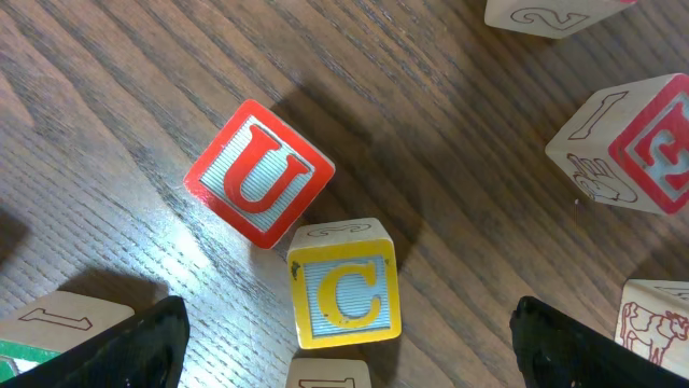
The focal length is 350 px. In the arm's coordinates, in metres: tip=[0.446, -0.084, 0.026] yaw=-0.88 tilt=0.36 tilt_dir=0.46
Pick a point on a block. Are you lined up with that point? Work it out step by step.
Block: at (259, 174)
Spot straight below the gripper: (342, 313)
Error right in the image ≈ -0.022 m
Error up in the image ≈ 0.039 m
Image right, in the arm's axes = (cos(yaw), sin(yaw)) = (cos(-0.88), sin(-0.88)) = (0.637, -0.771)
Image up, in the arm's axes = (-sin(yaw), cos(yaw)) = (0.771, 0.637)
Move = error right * image right + error up * image up = -0.022 * (0.637, -0.771) + 0.039 * (0.771, 0.637) = (0.016, 0.042) m
Goal = tip + move = (0.446, -0.084) + (0.016, 0.042) = (0.462, -0.042) m
Distance to move = sqrt(0.016^2 + 0.042^2) = 0.045 m
Lined up (within 0.02 m)? 0.045 >= 0.02, so no
